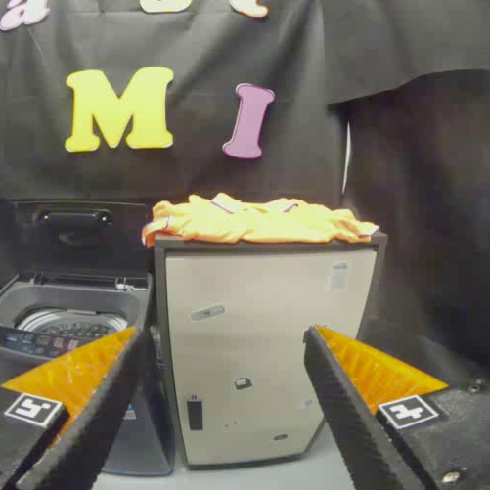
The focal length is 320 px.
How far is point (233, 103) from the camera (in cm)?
102.5
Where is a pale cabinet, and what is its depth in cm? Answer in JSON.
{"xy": [262, 352], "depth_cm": 51.3}
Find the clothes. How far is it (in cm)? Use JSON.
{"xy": [257, 220], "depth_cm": 54.5}
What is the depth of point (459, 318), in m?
0.60
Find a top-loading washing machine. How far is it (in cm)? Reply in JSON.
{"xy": [57, 323], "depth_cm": 64.5}
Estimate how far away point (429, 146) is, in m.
0.69
